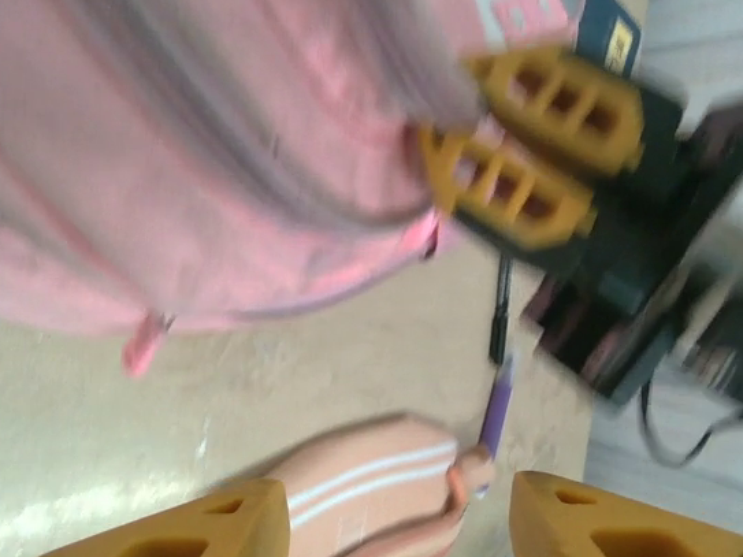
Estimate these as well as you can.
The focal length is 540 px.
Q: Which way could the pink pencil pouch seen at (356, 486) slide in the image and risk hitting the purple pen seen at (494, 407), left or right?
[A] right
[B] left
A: [A] right
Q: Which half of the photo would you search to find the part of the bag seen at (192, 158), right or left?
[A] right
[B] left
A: [B] left
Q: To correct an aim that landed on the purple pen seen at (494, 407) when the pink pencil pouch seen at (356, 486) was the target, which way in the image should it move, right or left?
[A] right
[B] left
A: [B] left
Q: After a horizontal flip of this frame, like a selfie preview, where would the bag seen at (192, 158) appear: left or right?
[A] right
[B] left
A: [A] right
